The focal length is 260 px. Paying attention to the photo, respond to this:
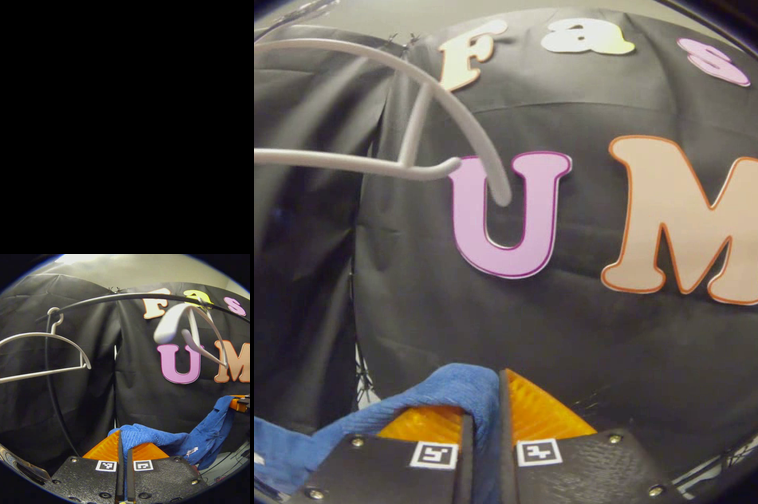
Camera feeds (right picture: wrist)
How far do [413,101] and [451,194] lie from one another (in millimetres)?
393

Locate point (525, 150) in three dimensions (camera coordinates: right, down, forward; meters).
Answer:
(0.041, -0.224, 0.463)

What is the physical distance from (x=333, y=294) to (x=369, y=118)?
623mm

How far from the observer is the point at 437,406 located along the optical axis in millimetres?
88

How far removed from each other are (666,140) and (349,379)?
110.3 centimetres

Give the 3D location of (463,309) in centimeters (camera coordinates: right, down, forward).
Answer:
(-9.5, 14.7, 55.1)

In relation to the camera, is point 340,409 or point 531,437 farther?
point 340,409

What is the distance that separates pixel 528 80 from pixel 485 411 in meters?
0.625

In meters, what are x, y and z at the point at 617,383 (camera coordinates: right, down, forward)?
(0.227, 0.286, 0.406)

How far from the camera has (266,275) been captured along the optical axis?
16.27 inches

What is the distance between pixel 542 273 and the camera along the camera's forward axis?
0.474m

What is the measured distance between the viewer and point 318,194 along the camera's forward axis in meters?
0.525

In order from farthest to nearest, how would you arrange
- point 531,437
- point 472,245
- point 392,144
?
point 392,144 > point 472,245 > point 531,437

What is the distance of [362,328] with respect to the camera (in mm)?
671

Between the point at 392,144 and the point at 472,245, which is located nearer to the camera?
the point at 472,245

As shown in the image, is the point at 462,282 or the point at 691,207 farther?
the point at 462,282

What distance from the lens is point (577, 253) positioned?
0.439m

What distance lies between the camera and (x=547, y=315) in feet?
1.544

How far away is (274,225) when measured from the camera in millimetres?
424

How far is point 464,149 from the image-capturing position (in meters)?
0.533

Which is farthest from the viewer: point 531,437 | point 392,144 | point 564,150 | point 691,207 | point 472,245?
point 392,144

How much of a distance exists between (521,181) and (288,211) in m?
0.571

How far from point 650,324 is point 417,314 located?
529 millimetres
